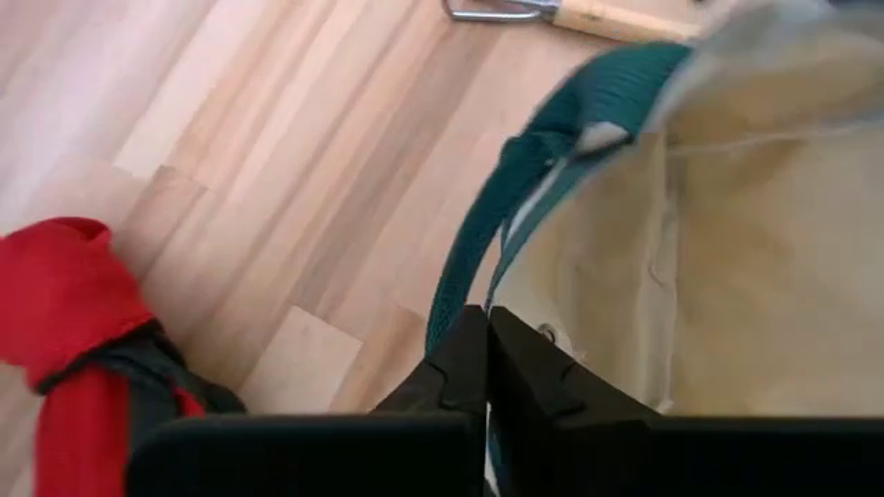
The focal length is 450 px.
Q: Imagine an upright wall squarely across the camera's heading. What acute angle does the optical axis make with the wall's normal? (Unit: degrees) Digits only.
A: 82
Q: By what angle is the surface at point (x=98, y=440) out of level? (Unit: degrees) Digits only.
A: 27
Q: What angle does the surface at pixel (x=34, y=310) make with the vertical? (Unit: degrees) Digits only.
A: 75
